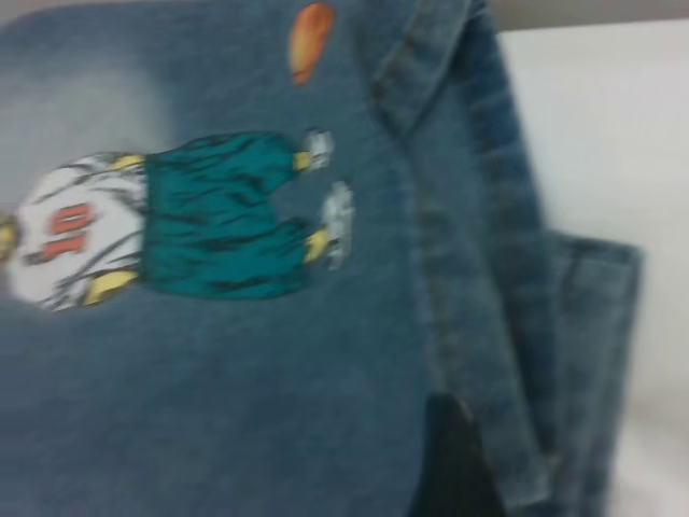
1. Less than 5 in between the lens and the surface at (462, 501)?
yes
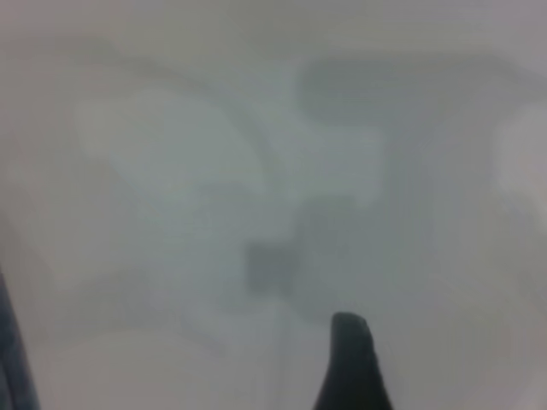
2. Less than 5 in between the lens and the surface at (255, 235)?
no
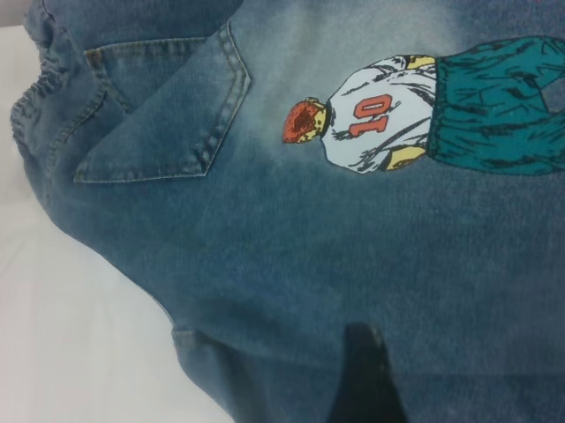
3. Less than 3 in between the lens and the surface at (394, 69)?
no
